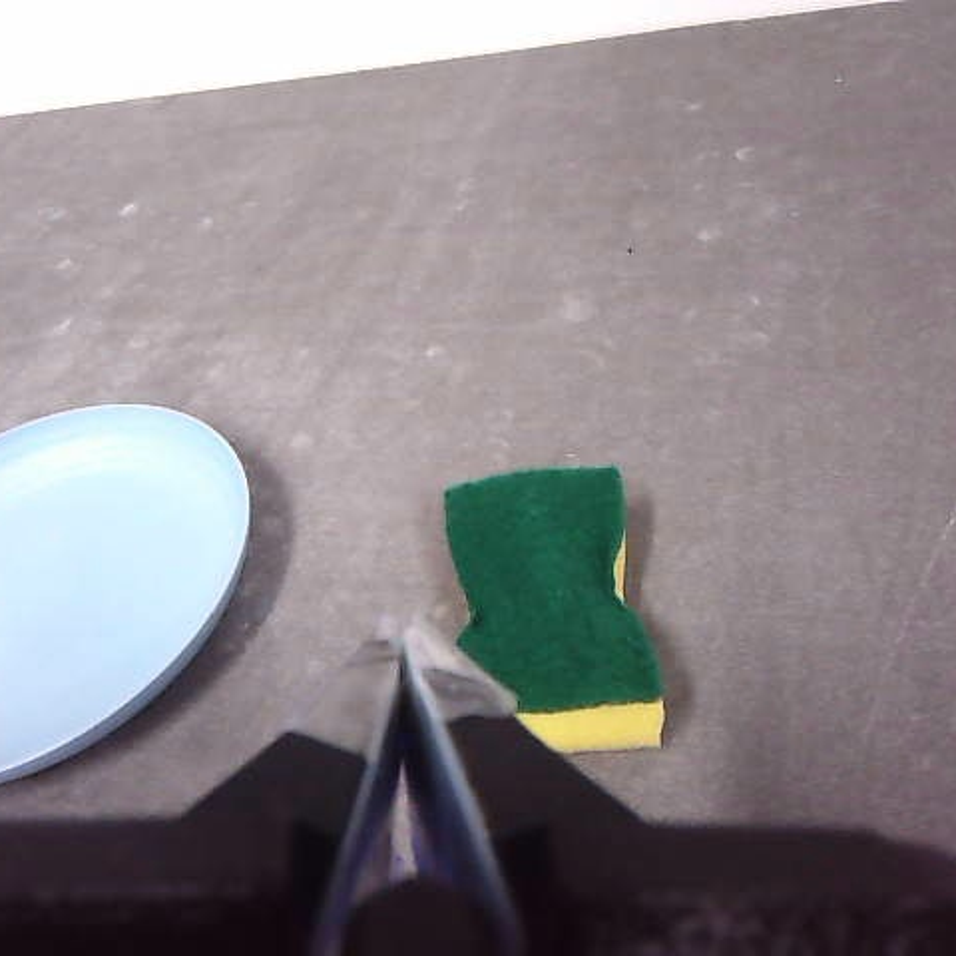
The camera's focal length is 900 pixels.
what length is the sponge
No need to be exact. About 4 inches, I think.
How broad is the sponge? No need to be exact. Probably around 2 inches.
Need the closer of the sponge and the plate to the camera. the sponge
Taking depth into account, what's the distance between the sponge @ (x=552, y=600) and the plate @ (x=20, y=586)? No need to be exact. Estimated: 10 inches.
